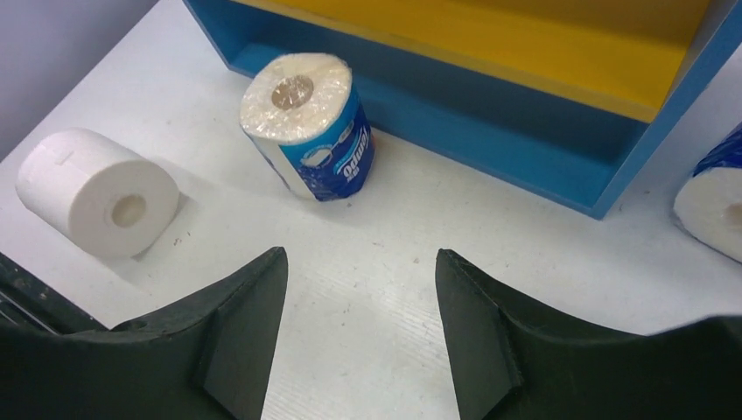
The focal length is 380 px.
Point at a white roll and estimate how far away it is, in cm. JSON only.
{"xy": [91, 187], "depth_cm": 34.6}
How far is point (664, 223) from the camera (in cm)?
32.8
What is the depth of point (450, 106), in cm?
42.6
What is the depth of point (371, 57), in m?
0.488
